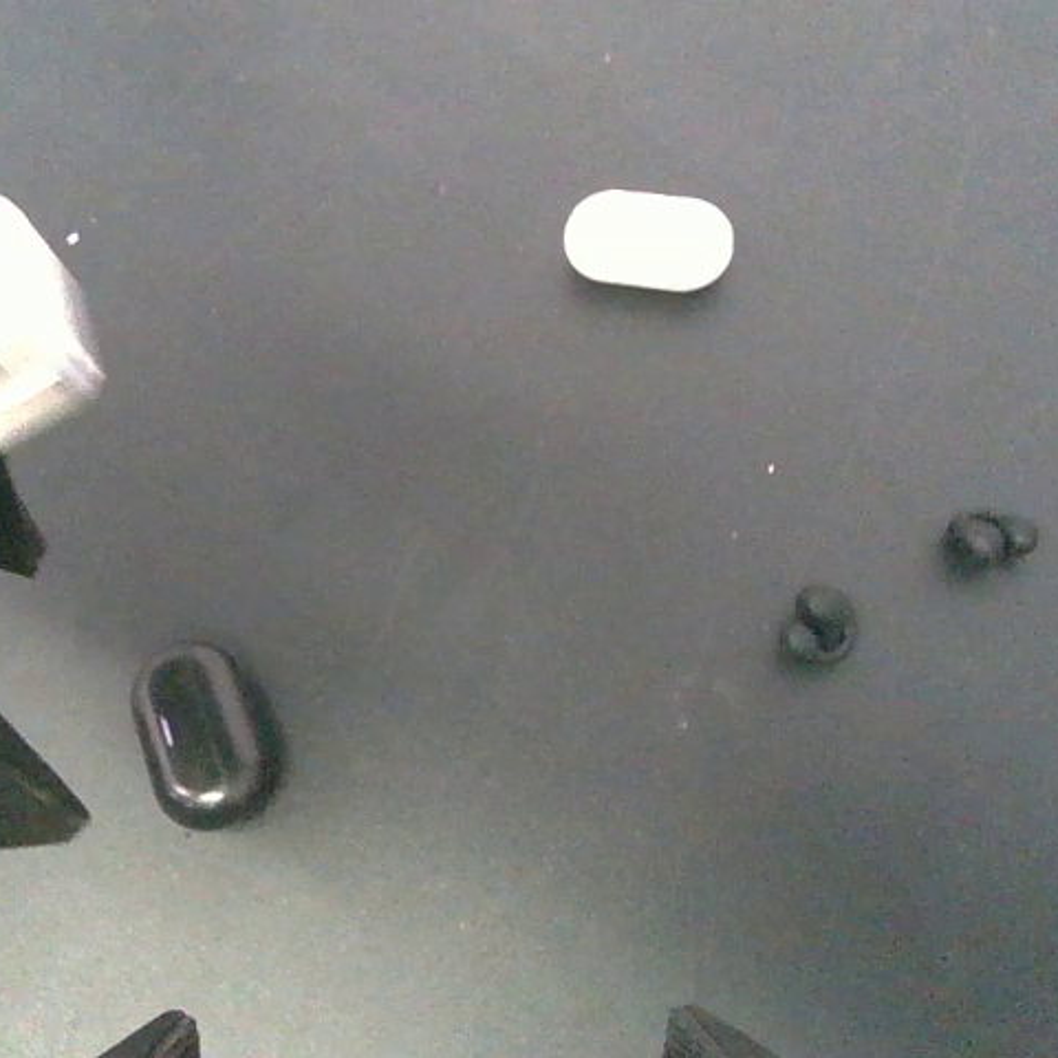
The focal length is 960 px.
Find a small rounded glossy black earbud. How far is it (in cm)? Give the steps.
Pixel: (823, 629)
Edge pixels: (812, 662), (830, 590)
Size in pixels = √((830 − 812)² + (662 − 590)²) = 74 px
Actual size ≈ 2.5 cm
Distance from the camera = focal length × actual size / size in pixels = 960 × 2.5 / 74 = 32.4 cm
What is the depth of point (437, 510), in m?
0.363
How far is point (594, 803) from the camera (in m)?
0.302
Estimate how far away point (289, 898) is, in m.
0.302
